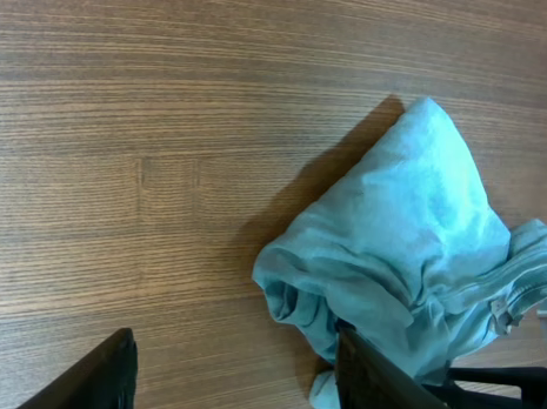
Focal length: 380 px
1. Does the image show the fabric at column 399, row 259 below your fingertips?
no
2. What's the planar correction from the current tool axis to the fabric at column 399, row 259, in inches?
4.7 right / 3.2 down
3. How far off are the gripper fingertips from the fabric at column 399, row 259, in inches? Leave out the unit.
8.7
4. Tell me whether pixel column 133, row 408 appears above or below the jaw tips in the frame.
below
